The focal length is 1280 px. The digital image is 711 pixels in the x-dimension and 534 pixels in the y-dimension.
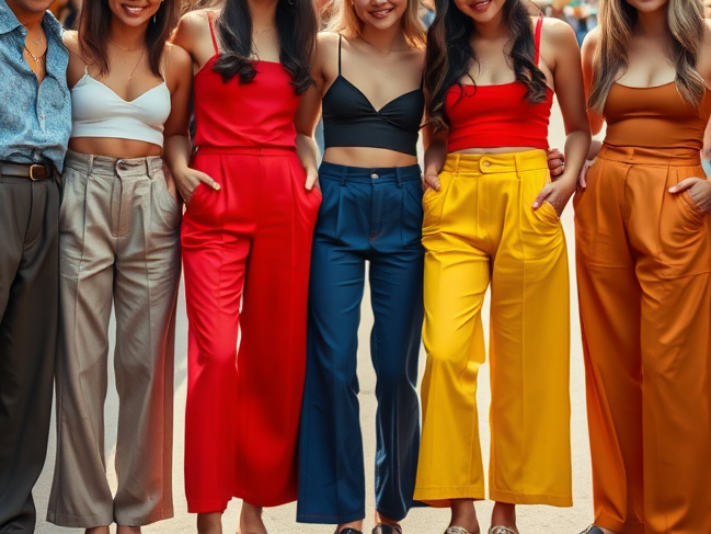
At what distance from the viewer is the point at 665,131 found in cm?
397

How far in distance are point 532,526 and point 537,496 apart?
0.55m

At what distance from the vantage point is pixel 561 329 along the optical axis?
13.2ft

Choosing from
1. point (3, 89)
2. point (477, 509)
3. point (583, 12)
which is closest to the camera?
point (3, 89)

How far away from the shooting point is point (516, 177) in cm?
403

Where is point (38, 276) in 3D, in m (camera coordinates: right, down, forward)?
(-0.97, 0.03, 3.95)

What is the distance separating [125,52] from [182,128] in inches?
12.1

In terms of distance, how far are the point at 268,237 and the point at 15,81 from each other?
903 mm

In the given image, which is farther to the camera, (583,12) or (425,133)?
(583,12)

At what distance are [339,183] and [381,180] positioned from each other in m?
0.14

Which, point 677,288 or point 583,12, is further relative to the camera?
point 583,12

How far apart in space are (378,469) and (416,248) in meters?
0.75

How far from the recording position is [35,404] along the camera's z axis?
13.2 feet

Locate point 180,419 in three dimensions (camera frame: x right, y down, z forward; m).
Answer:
(-0.80, 0.69, 5.86)

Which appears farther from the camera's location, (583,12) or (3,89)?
(583,12)

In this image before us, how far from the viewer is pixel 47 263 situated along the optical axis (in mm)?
3959

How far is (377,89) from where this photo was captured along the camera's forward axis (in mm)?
4160

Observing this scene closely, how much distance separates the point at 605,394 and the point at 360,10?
58.2 inches

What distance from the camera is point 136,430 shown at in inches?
160

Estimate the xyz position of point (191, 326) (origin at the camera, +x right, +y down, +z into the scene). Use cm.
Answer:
(-53, 19, 411)

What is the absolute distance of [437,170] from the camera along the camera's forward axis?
4219mm

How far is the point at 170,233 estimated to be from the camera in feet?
13.4

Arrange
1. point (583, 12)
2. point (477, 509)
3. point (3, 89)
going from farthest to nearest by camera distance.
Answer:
1. point (583, 12)
2. point (477, 509)
3. point (3, 89)
